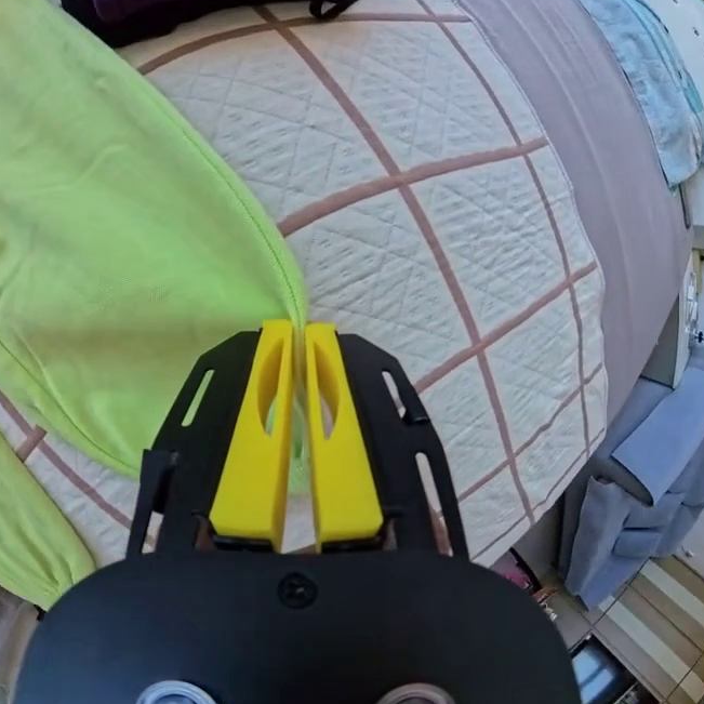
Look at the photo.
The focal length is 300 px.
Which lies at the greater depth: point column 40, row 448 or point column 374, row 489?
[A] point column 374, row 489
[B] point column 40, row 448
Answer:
[B]
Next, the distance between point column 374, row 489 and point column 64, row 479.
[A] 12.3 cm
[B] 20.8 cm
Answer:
[B]
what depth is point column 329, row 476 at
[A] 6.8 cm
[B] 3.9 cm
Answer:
[A]
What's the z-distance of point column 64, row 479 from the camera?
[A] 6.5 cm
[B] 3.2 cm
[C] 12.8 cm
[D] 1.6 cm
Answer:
[C]
